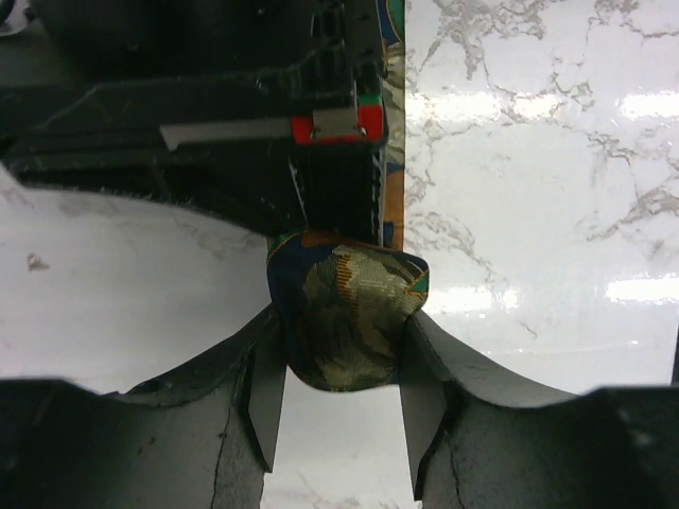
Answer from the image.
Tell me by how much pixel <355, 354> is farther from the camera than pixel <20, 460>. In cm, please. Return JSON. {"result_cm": 9.4}
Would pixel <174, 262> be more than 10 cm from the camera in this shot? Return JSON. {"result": true}
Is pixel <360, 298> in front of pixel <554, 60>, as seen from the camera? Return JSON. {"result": true}
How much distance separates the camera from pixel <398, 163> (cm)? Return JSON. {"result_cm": 17.6}
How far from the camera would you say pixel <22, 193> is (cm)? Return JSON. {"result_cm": 17.2}
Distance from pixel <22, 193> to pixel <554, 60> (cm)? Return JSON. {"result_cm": 23.2}
